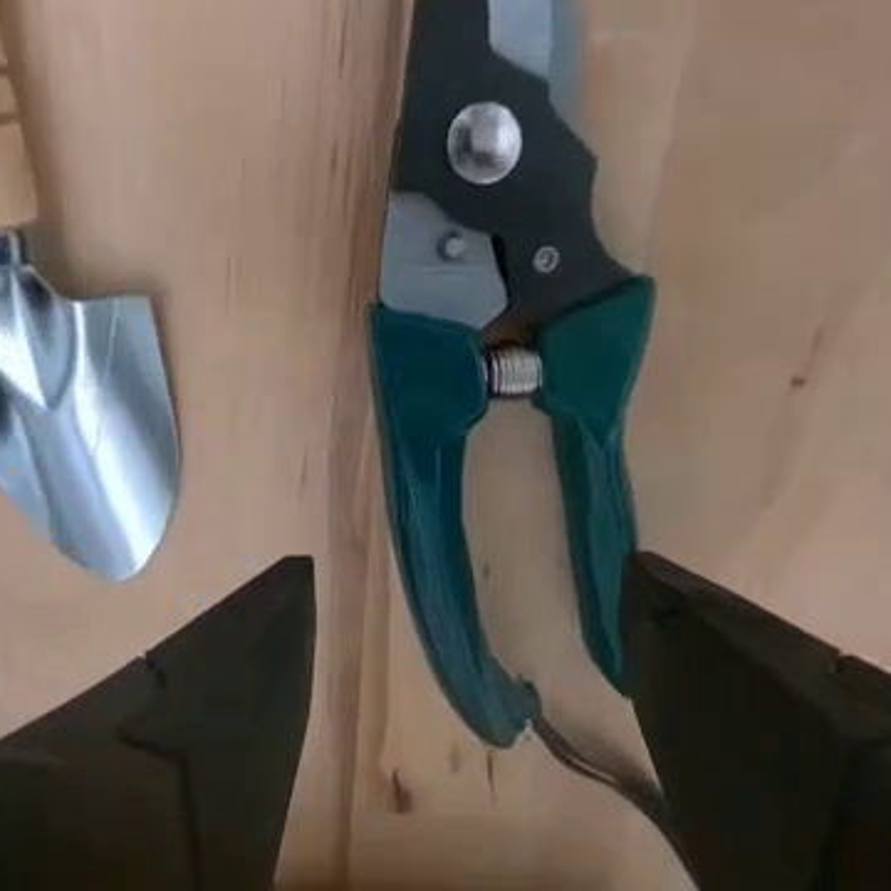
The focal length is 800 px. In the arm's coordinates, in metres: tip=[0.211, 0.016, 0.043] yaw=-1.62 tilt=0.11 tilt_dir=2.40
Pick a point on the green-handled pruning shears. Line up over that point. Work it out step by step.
Green-handled pruning shears: at (498, 382)
Spot straight below the gripper: (471, 458)
Gap right in the image ~ 0.004 m
Gap up in the image ~ 0.014 m
Image right, in the arm's axes = (cos(yaw), sin(yaw)) = (cos(-1.62), sin(-1.62)) = (-0.049, -0.999)
Image up, in the arm's axes = (-sin(yaw), cos(yaw)) = (0.999, -0.049)
Move = gap right * image right + gap up * image up = 0.004 * (-0.049, -0.999) + 0.014 * (0.999, -0.049) = (0.014, -0.005) m
Goal = tip + move = (0.211, 0.016) + (0.014, -0.005) = (0.225, 0.011) m
Length of the move = sqrt(0.014**2 + (-0.005)**2) = 0.015 m
Lined up to begin with (within 0.02 m)? 0.015 < 0.02, so yes
